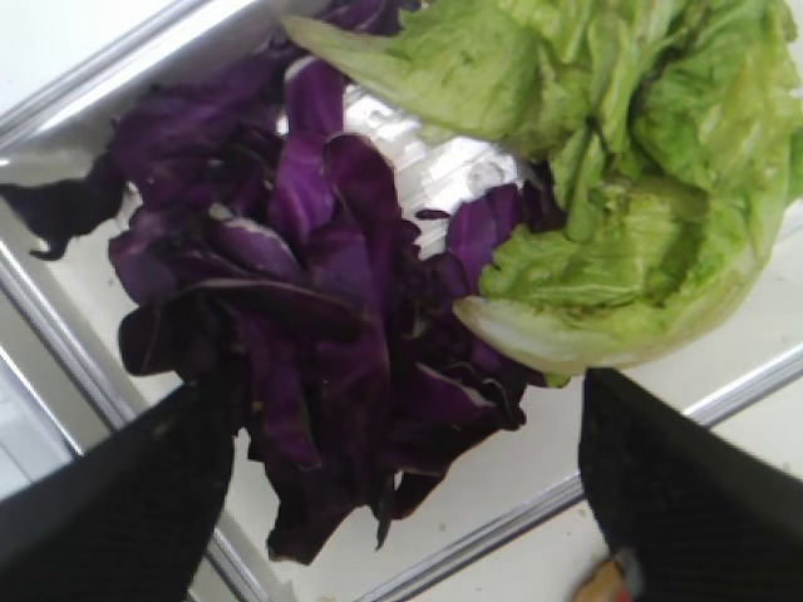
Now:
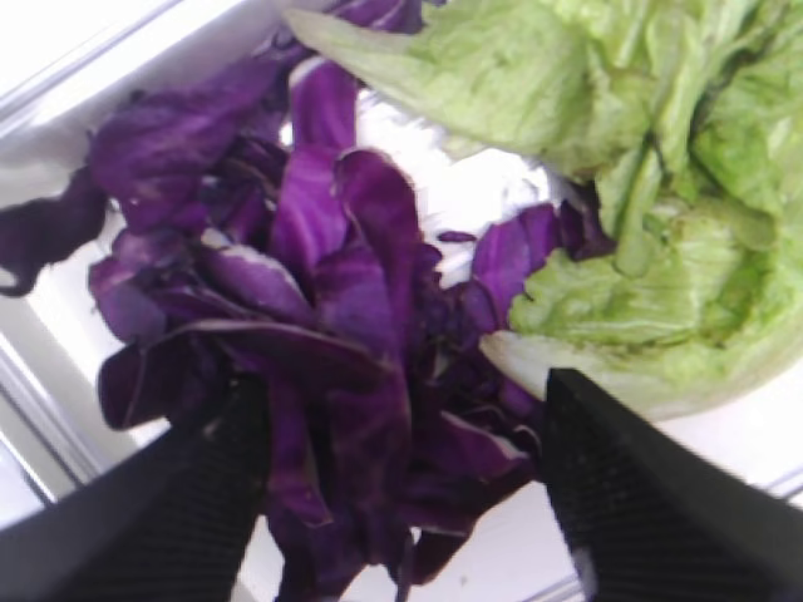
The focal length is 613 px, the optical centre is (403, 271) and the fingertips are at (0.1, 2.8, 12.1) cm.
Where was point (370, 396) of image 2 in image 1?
[353, 346]
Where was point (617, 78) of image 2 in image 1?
[562, 71]
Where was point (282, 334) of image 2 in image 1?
[278, 290]
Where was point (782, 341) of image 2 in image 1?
[714, 300]
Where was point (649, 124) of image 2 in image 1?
[589, 110]
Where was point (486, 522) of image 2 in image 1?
[458, 466]
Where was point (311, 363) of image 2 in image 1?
[303, 317]
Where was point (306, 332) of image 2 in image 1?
[298, 289]
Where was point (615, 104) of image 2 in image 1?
[560, 93]
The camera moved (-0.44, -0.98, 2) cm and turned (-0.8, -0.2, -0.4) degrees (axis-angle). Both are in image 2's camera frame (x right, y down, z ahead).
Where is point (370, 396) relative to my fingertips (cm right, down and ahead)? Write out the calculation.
Same point in image 1: (353, 346)
Lens distortion: small
With the camera's turn undone = (353, 346) rotated by (0.8, 0.2, 0.4) degrees = (355, 337)
Disparity in y = 337 - 396 = -59 px
Pixels from centre = 337 - 271 = 66 px
Depth = (focal length × move down - pixels from centre × move ahead) / disparity = (613 × (-0.98) - 66 × 2) / (-59) = (-600.74 - 132) / (-59) = -732.74 / (-59) = 12.4 cm
Right of the camera = (x - centre x) × depth / focal length = (370 - 403) × 12.4 / 613 = -0.7 cm
Down from the camera = (y - centre y) × depth / focal length = (396 - 271) × 12.4 / 613 = 2.5 cm
From the fingertips = (right, down, depth) - fingertips = (-0.7, 2.5, 12.4) - (0.1, 2.8, 12.1) = (-0.8, -0.3, 0.3) cm
Would the fingertips close on that exact spot? yes
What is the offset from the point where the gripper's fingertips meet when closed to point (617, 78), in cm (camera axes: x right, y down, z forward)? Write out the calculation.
Same point in image 1: (562, 71)
Lens distortion: small
With the camera's turn undone = (562, 71) rotated by (0.8, 0.2, 0.4) degrees = (566, 62)
Disparity in x = 566 - 617 = -51 px
Pixels from centre = 566 - 403 = 163 px
Depth = (focal length × move right - pixels from centre × move ahead) / disparity = (613 × (-0.44) - 163 × 2) / (-51) = (-269.72 - 326) / (-51) = -595.72 / (-51) = 11.7 cm
Right of the camera = (x - centre x) × depth / focal length = (617 - 403) × 11.7 / 613 = 4.1 cm
Down from the camera = (y - centre y) × depth / focal length = (78 - 271) × 11.7 / 613 = -3.7 cm
From the fingertips = (right, down, depth) - fingertips = (4.1, -3.7, 11.7) - (0.1, 2.8, 12.1) = (4.0, -6.5, -0.4) cm
Would the fingertips close on that exact spot? no
